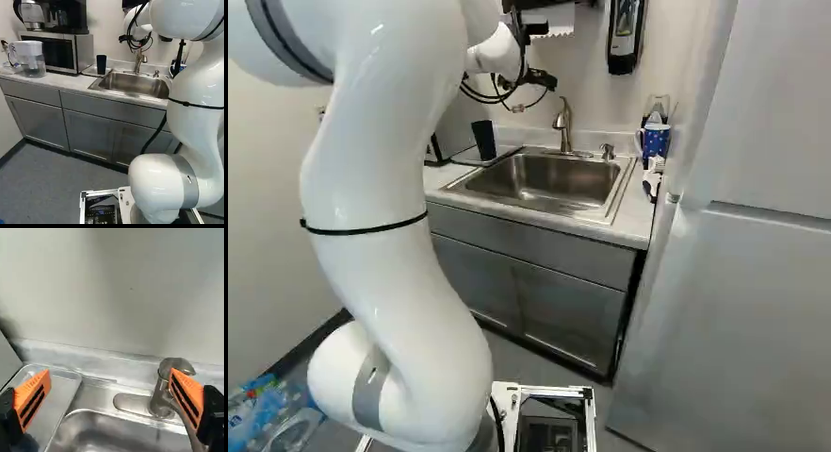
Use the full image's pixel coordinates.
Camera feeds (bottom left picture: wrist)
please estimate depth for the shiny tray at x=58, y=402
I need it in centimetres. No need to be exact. The depth is 45 centimetres.
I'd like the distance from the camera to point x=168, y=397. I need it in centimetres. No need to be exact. Point x=168, y=397 sits about 32 centimetres away.
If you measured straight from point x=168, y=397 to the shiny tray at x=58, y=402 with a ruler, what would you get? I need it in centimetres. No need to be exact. About 32 centimetres.
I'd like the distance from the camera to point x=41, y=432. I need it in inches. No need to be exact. About 16 inches.
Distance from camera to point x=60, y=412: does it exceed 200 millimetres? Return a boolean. true
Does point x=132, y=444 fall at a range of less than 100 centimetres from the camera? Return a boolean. true
